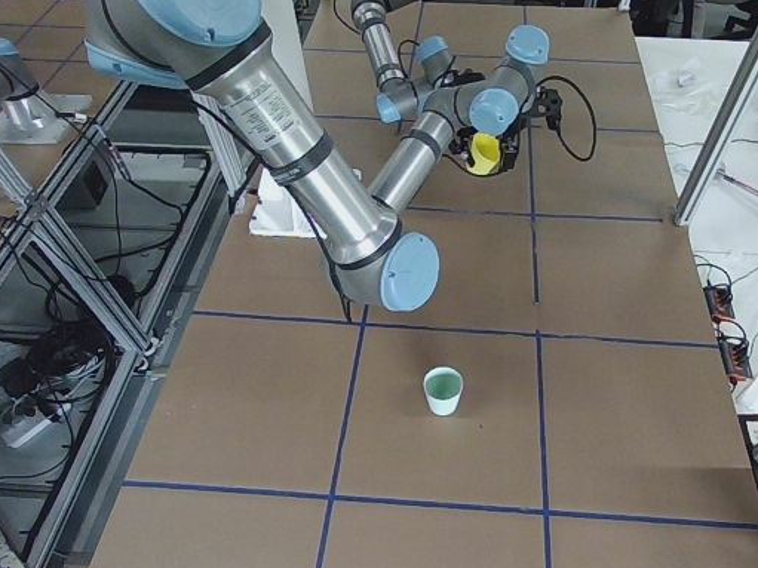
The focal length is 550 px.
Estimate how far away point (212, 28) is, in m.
0.55
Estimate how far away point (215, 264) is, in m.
1.35
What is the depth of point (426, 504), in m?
1.01
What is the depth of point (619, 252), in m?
1.39
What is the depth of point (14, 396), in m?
1.94
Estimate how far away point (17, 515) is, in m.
1.73
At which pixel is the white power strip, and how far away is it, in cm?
(14, 436), 186.4 cm
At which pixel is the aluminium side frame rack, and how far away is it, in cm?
(77, 279), 175.9 cm
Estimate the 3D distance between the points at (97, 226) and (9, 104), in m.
0.87
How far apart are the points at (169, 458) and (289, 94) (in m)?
0.74
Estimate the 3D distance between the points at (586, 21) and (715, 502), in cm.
186.2
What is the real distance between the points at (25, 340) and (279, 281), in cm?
139.5
